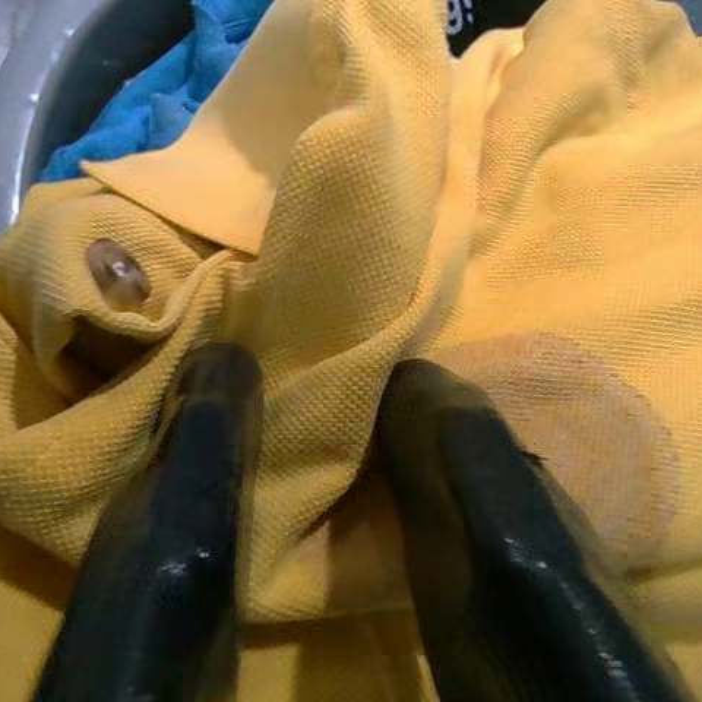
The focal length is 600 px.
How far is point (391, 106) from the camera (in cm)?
9.1
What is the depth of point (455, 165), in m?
0.115
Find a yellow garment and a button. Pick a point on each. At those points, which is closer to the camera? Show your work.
Yellow garment: pixel (515, 212), depth ≈ 12.1 cm
Button: pixel (122, 281), depth ≈ 9.9 cm
Depths: 9.9 < 12.1
Closer: button
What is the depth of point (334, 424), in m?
0.090
